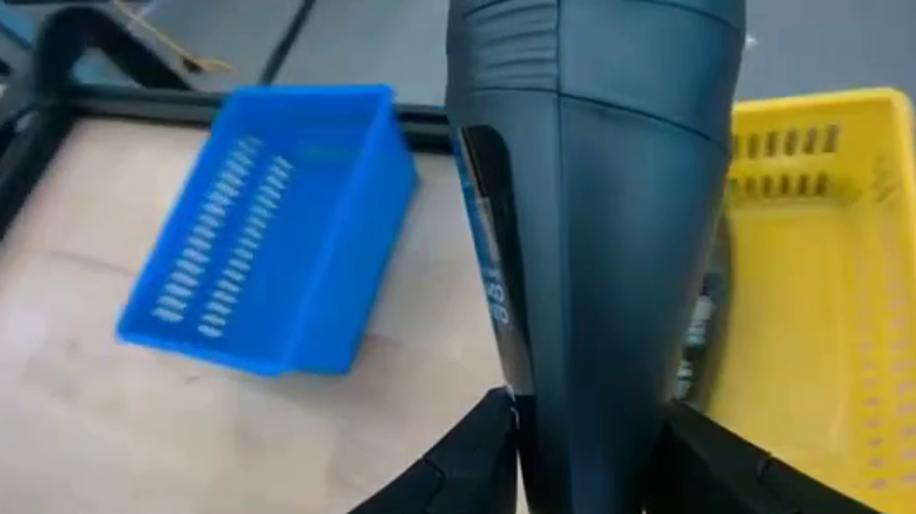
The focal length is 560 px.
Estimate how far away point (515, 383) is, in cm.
8.4
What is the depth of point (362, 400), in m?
0.284
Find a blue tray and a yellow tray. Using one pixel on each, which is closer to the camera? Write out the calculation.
Blue tray: pixel (276, 225), depth ≈ 34.1 cm
Yellow tray: pixel (826, 296), depth ≈ 22.5 cm
Compare the depths: 22.5 < 34.1
Answer: yellow tray
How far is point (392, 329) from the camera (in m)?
0.293
